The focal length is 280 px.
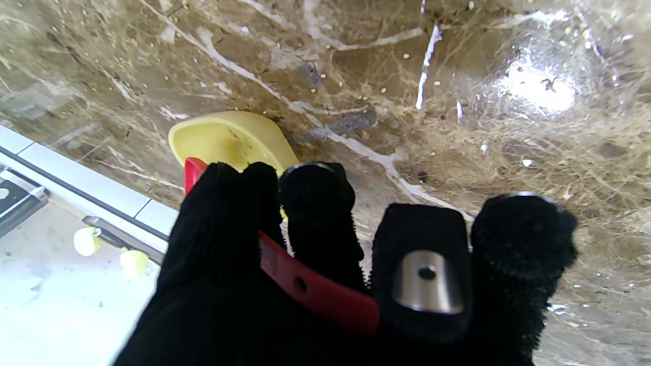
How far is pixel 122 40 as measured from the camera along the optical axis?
196 mm

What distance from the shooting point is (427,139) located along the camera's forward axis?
0.168 meters

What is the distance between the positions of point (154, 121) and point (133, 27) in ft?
0.292

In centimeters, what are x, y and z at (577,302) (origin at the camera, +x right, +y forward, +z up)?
(20.6, 22.7, -9.6)

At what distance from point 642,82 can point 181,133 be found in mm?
241

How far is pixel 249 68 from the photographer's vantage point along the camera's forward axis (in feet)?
0.575

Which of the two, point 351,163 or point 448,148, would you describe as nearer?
point 448,148

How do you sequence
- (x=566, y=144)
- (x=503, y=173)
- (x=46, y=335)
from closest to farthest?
(x=566, y=144) < (x=503, y=173) < (x=46, y=335)

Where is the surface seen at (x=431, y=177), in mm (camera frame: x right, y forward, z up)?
(69, 188, 7)

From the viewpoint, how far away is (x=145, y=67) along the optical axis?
207mm

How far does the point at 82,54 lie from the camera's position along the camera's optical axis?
0.729 ft

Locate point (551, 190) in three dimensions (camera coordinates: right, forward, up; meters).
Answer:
(0.131, 0.163, -0.002)

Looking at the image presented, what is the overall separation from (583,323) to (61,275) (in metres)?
0.639

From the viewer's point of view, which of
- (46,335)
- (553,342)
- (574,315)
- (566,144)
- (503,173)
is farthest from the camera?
(46,335)

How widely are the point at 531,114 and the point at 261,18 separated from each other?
5.82 inches

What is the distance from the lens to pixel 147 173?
340 millimetres

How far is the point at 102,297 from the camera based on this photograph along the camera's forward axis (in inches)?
15.51

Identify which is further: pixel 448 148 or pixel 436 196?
pixel 436 196

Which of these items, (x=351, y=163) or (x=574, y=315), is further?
(x=574, y=315)

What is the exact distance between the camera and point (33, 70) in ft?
0.871

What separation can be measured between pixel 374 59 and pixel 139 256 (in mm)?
456

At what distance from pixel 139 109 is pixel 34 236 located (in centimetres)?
36.5

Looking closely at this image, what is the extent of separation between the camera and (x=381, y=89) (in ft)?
0.508
